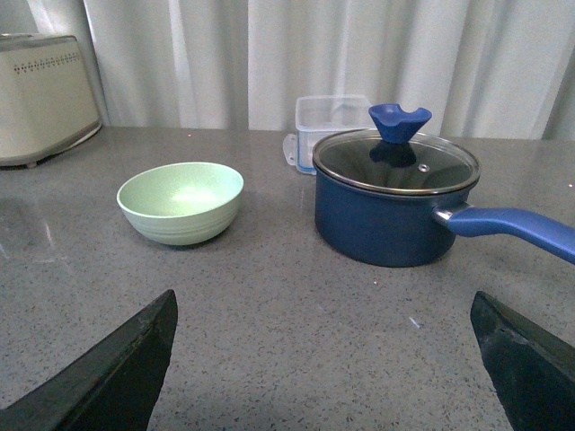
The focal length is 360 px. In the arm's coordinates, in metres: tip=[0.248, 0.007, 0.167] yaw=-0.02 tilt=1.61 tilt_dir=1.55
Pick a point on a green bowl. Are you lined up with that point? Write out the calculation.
Green bowl: at (181, 203)
Going straight down, the gripper lands: below the image
Gap right in the image: about -0.146 m
Gap up in the image: about 0.326 m
Image right, in the arm's axes = (cos(yaw), sin(yaw)) = (cos(-0.02), sin(-0.02)) = (1.000, -0.020)
Image up, in the arm's axes = (-sin(yaw), cos(yaw)) = (0.020, 1.000)
Move = gap right * image right + gap up * image up = -0.146 * (1.000, -0.020) + 0.326 * (0.020, 1.000) = (-0.139, 0.329) m
Target = tip + move = (0.248, 0.007) + (-0.139, 0.329) = (0.109, 0.336) m
Distance to move = sqrt((-0.139)^2 + 0.329^2) = 0.357 m
Lined up (within 0.02 m)? 0.357 >= 0.02, so no
